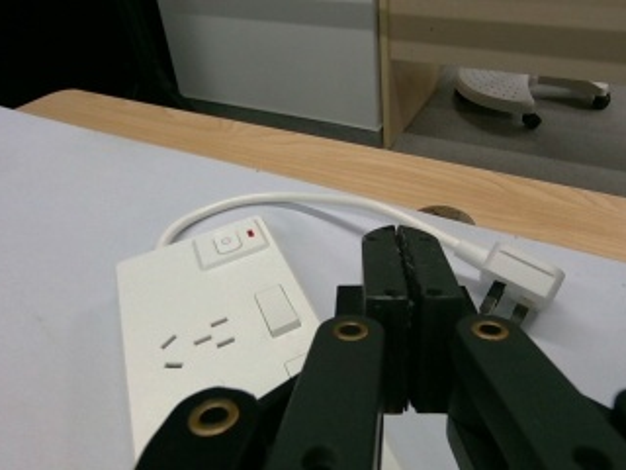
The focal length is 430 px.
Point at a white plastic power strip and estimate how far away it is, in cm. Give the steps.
Pixel: (210, 324)
Edge pixels: (126, 361), (294, 278)
Size in pixels = sqrt((294 - 126)**2 + (361 - 278)**2) = 187 px
Physical size ~ 8.3 cm
Distance = focal length * physical size / size in pixels = 430 * 8.3 / 187 = 19.1 cm
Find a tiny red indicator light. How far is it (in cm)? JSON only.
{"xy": [251, 234], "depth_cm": 24.2}
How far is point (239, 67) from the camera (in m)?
1.58
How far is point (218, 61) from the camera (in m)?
1.61
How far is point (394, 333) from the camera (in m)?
0.08
